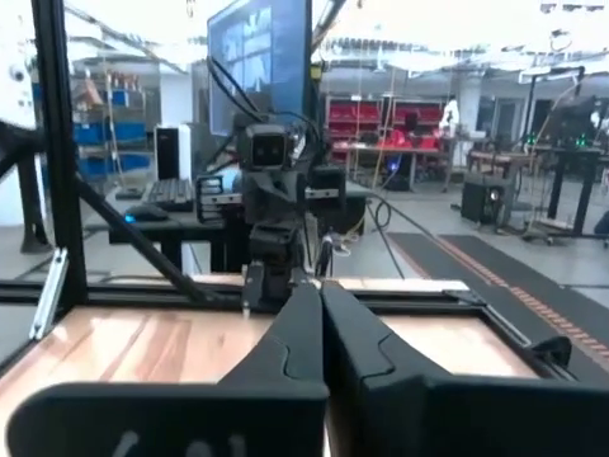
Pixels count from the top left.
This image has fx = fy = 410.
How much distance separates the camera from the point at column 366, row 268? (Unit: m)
Looks like 3.202 m.
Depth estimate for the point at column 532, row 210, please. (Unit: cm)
That's 469.9 cm.
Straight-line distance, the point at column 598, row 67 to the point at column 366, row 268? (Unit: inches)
Just about 142.1 in.
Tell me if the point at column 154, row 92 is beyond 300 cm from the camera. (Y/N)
Y.
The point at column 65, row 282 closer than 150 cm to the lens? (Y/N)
Y.
